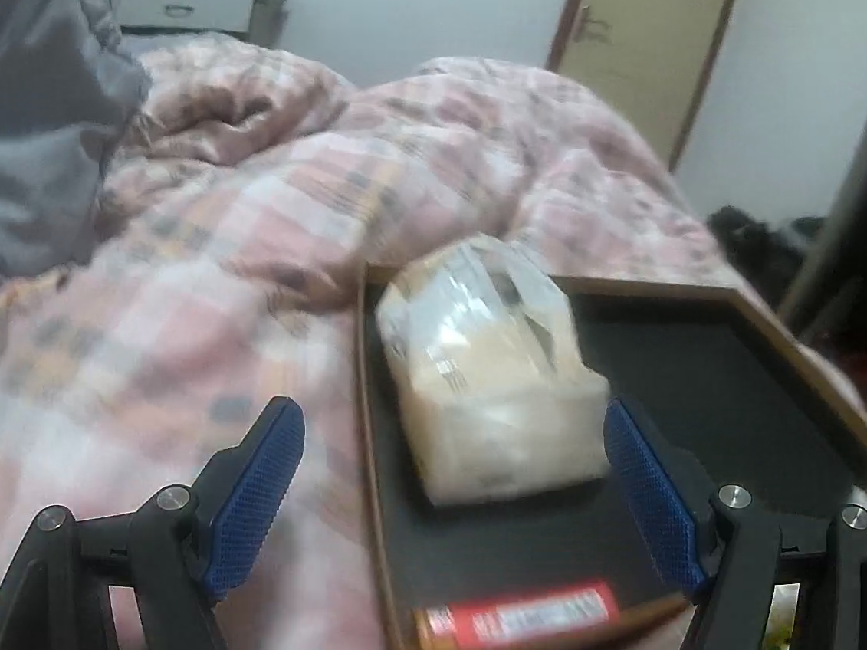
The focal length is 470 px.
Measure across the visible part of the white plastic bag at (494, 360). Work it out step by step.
Actual span: about 12.3 cm
Edges: (464, 240), (527, 493)
Span in the image = sqrt((527 - 464)^2 + (493 - 240)^2) = 261 px
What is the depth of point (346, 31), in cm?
184.2
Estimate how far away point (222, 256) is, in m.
0.207
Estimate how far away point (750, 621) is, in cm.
4.2
